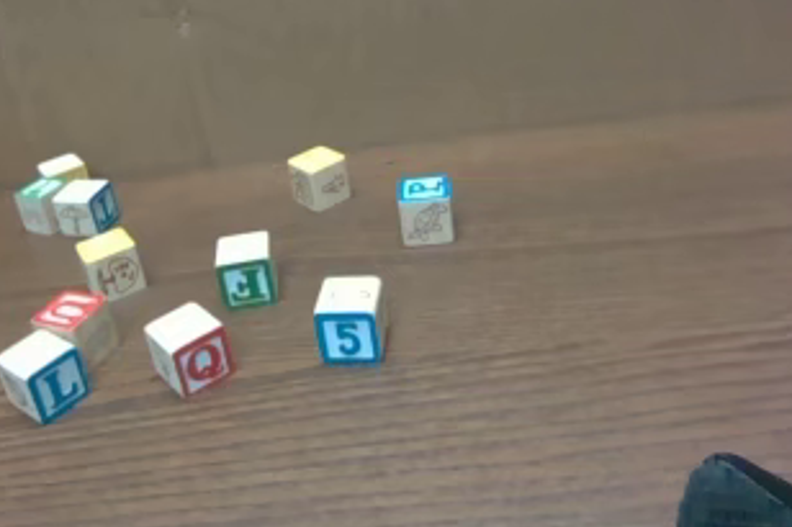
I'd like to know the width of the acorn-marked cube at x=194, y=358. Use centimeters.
Approximately 3.7 cm.
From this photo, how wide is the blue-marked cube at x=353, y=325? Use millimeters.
Looks like 33 mm.
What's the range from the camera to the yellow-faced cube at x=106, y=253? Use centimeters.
Its depth is about 48.8 cm.
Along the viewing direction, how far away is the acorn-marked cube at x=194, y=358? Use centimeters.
Its depth is about 39.9 cm.
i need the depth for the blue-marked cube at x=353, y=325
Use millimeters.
395 mm.
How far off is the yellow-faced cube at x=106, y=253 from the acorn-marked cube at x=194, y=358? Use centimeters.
Somewhere around 11.6 cm.
